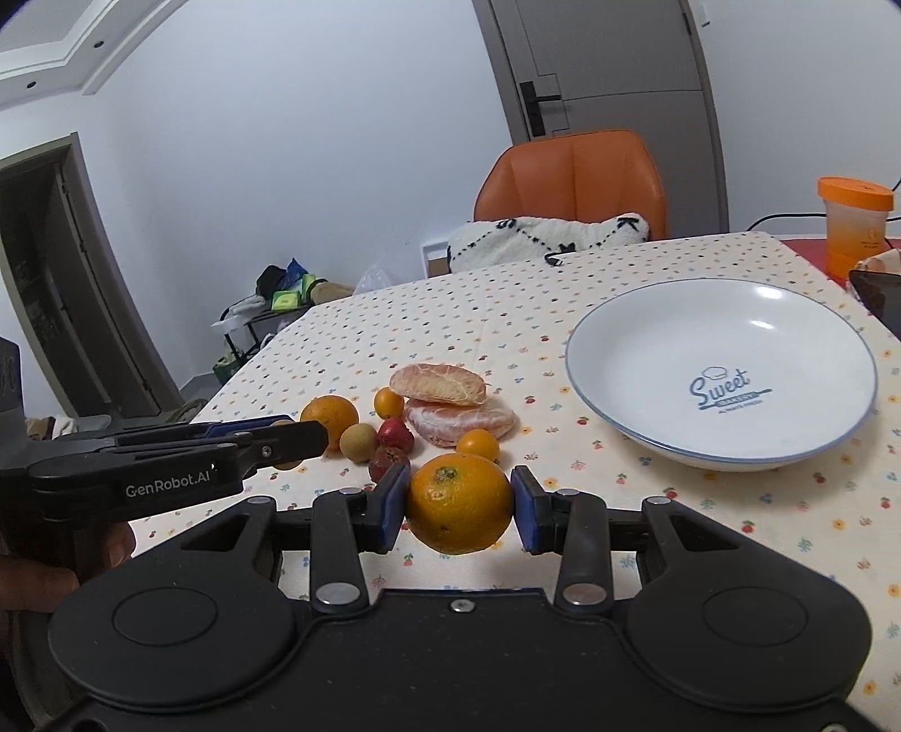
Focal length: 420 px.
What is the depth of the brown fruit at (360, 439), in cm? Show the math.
Real size ≈ 2.7 cm
Opposite edges: (348, 458), (369, 425)
Apparent size = √((369 − 348)² + (458 − 425)²) = 39 px
Depth = focal length × real size / apparent size = 420 × 2.7 / 39 = 29.1 cm
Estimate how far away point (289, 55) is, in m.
1.397
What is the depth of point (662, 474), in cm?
20.4
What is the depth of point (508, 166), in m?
0.971
